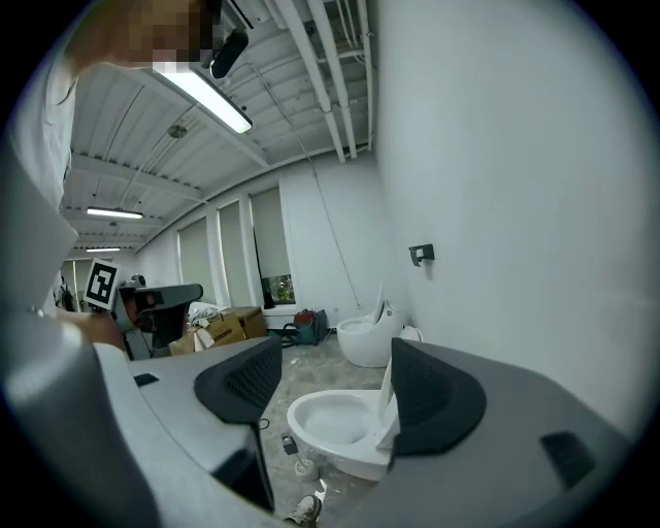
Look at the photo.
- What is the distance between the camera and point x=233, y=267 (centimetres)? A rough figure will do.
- 275 centimetres
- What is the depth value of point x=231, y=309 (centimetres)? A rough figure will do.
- 228 centimetres
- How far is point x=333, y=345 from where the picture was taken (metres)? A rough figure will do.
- 1.85 metres
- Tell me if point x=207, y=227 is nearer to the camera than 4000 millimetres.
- Yes
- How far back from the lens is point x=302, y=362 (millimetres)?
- 1563 millimetres
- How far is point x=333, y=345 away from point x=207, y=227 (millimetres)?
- 3383 millimetres
